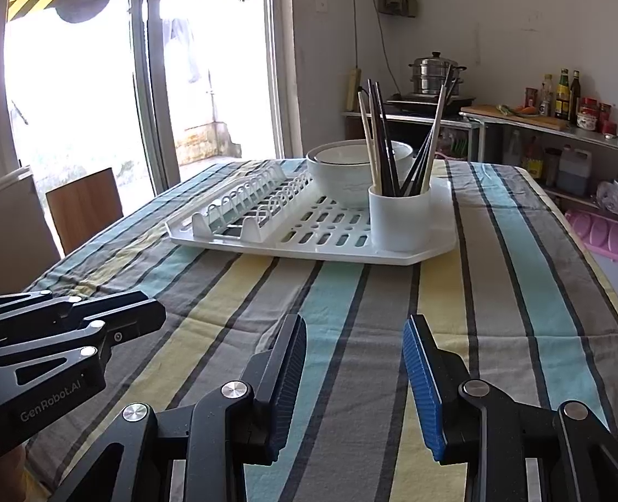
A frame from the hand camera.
- Can you tell how far the spot at pixel 511,160 is from the camera?
- 138.5 cm
- how far is it the spot at pixel 551,310 to the spot at pixel 511,160
- 145.1 cm
- Quick one: depth of the spot at pixel 551,310?
- 24.9 cm
- distance from camera to the spot at pixel 252,498?
- 15.5 cm
- camera distance: the spot at pixel 184,358 less than the spot at pixel 256,414? Write 1 for yes and 0 for no.
- 0
- How far does the spot at pixel 221,395 lie from the point of view of this shot?
- 7.8 cm
- Please give distance of the spot at pixel 221,395 from the spot at pixel 602,307.
- 33.9 cm
